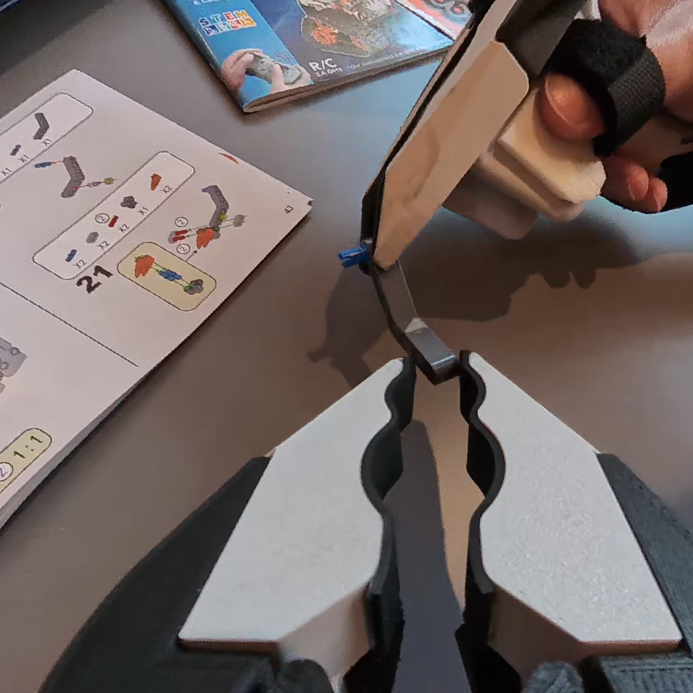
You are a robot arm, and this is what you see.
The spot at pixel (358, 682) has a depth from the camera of 144 millimetres.
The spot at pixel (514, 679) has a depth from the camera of 142 millimetres.
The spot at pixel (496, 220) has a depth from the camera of 185 millimetres.
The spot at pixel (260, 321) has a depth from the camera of 206 millimetres.
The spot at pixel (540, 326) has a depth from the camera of 204 millimetres.
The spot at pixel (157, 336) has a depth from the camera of 200 millimetres.
